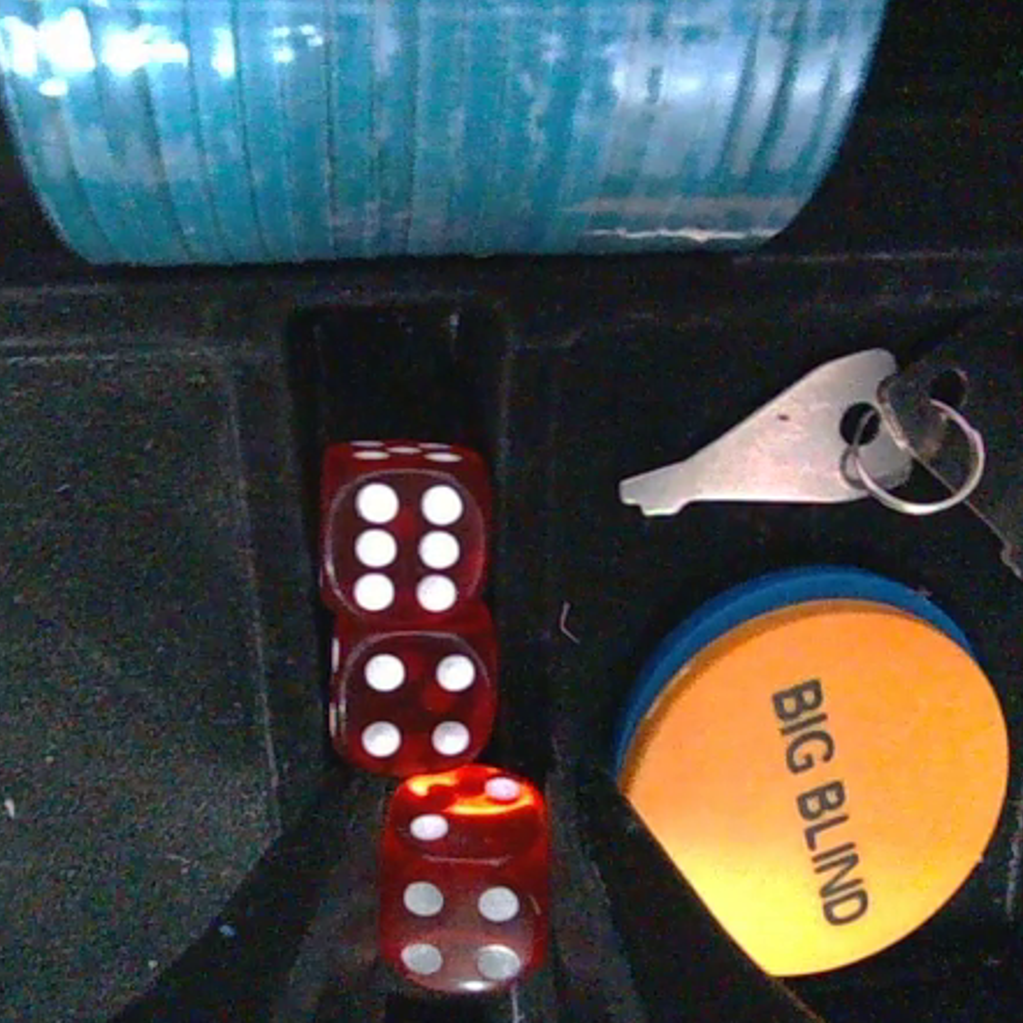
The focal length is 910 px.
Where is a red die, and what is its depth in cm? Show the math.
Pixel: (462, 850)
Edges: (463, 766), (463, 991)
Size in the image = 991 - 766 = 225 px
Actual size ≈ 2.1 cm
Distance = focal length * actual size / size in the image = 910 * 2.1 / 225 = 8.5 cm
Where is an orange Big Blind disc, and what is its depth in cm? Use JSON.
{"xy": [817, 766], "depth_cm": 10.6}
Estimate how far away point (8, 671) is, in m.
0.099
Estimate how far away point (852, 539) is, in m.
0.109
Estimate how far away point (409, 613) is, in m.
0.087
